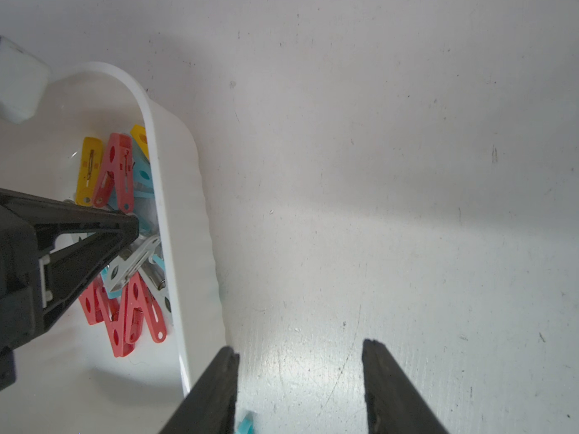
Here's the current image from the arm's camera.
How far away along the pointing direction is the white storage box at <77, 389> from the gripper fingertips? No need to be exact. Reply in plain English. Still 7cm.
tell me up or down in the wrist image to point at the white storage box
Reply in plain English. The gripper should go down.
What would it take, sideways and vertically, for the arm to point at the red clothespin at <116, 160>? No need to be exact. Reply in plain English. 12cm left and 1cm up in the gripper frame.
The red clothespin at <116, 160>: how far in front of the fingers, along the direction the hand points? No need to be exact. Reply in plain English. Approx. 14cm.
Gripper needs to go left or right to reach the white storage box? Reply in plain English. left
